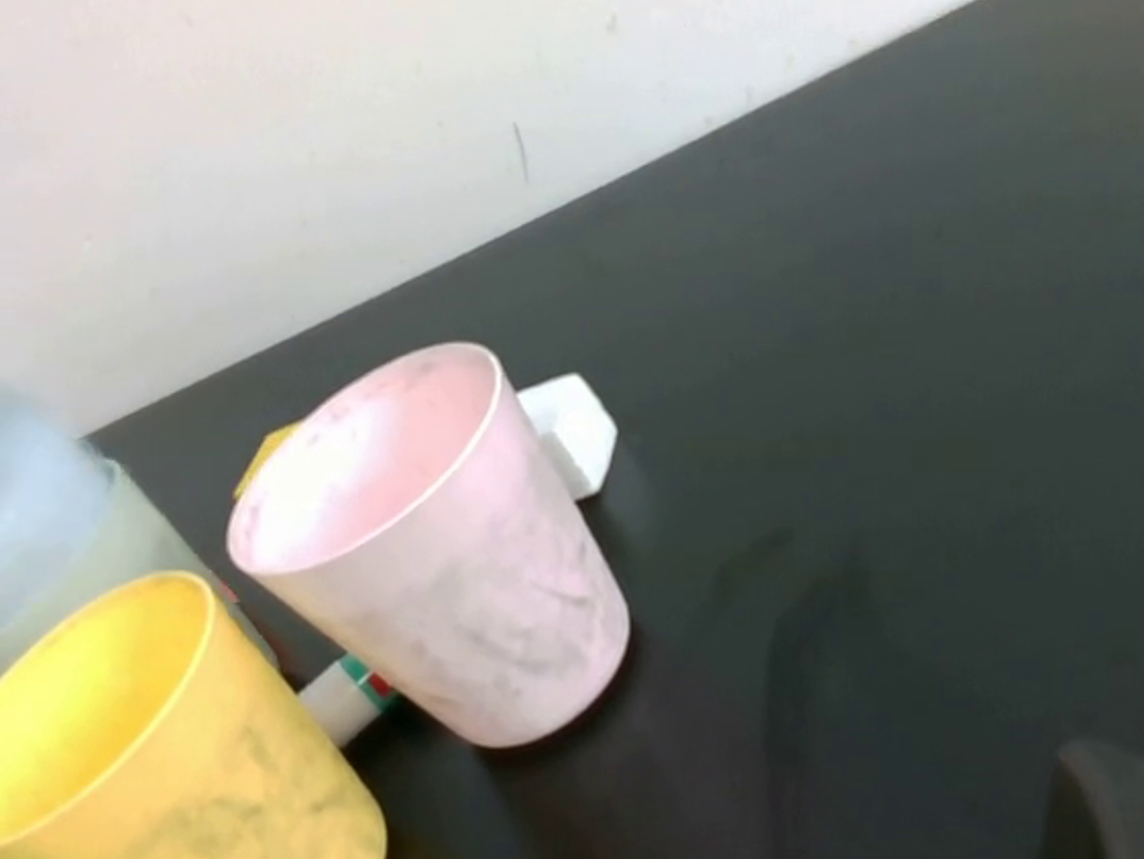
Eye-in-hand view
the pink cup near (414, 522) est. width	5.7 cm.
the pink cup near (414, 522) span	8.8 cm.
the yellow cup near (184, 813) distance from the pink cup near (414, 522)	6.5 cm.
